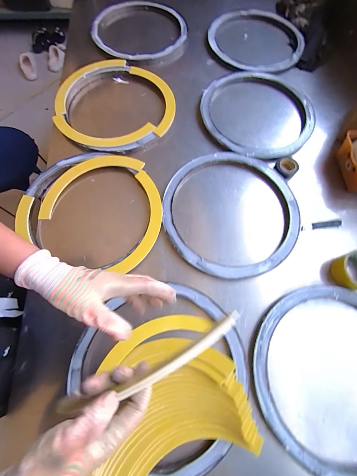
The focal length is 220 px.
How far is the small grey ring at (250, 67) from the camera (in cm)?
75.6
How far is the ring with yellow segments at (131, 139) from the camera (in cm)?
64.0
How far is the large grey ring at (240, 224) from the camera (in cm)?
54.1
